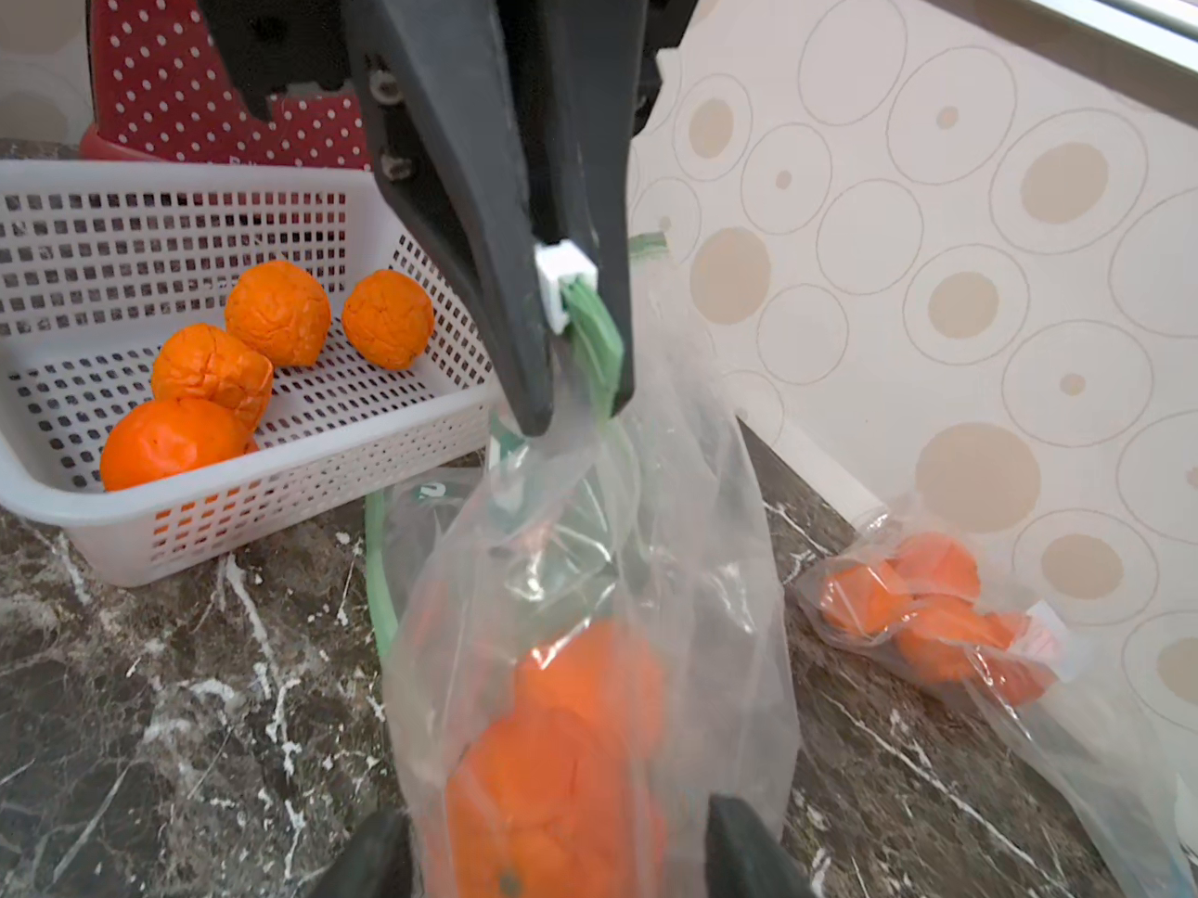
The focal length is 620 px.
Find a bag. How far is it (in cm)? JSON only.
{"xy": [903, 602], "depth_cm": 46.2}
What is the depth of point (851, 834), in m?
0.398
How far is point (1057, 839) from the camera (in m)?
0.462
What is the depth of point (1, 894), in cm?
23.7
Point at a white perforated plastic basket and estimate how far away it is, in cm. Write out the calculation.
Position in the image: (31, 269)
Edges: (106, 163), (259, 536)
Size in the image = √((259 − 106)² + (536 − 163)²) = 403 px
Real size ≈ 25.0 cm
Distance from the camera = focal length × real size / size in the image = 620 × 25.0 / 403 = 38.5 cm
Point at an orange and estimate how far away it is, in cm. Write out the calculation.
Position in the image: (389, 315)
Edges: (358, 352), (420, 286)
Size in the image = √((420 − 358)² + (352 − 286)²) = 91 px
Real size ≈ 7.0 cm
Distance from the camera = focal length × real size / size in the image = 620 × 7.0 / 91 = 47.7 cm
